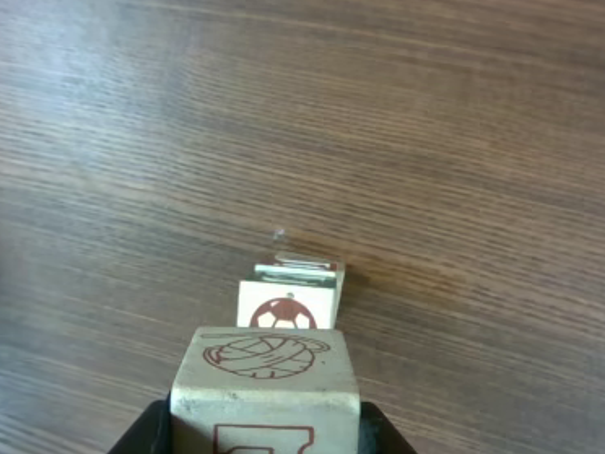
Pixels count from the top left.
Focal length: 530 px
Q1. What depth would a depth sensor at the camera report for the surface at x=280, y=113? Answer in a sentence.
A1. The camera sees the surface at x=280, y=113 at a depth of 25.0 centimeters.

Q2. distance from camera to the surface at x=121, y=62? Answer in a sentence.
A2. The depth at the surface at x=121, y=62 is 25.5 centimeters.

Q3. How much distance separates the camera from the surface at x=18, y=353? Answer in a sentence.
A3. In this image, the depth of the surface at x=18, y=353 is roughly 26.4 centimeters.

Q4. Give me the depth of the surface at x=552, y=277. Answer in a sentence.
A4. From where the picture was taken, the surface at x=552, y=277 is about 24.3 centimeters away.

